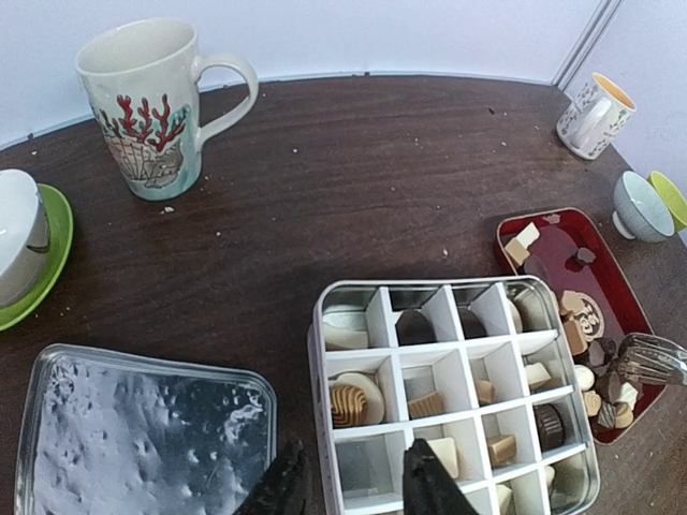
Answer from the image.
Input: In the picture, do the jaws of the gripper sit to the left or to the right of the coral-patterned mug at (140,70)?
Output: right
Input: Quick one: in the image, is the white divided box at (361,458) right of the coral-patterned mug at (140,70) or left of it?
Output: right
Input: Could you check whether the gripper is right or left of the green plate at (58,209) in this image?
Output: right
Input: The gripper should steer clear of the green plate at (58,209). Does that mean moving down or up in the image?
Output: down
